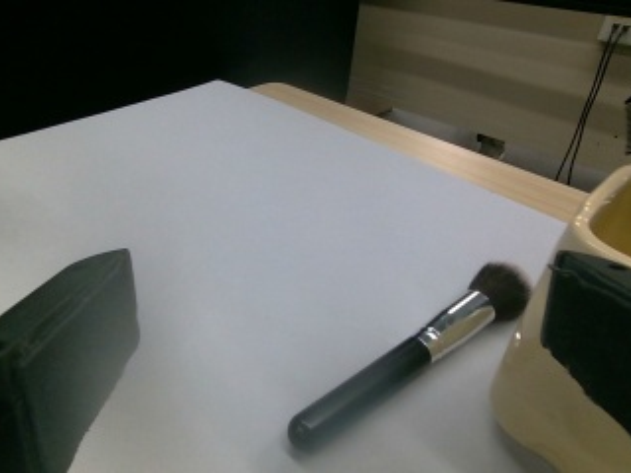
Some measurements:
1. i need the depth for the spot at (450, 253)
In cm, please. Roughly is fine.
about 30cm
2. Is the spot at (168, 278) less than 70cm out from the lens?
yes
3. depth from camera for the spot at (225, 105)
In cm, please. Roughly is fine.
about 50cm
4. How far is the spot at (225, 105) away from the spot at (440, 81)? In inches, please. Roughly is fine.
about 47in
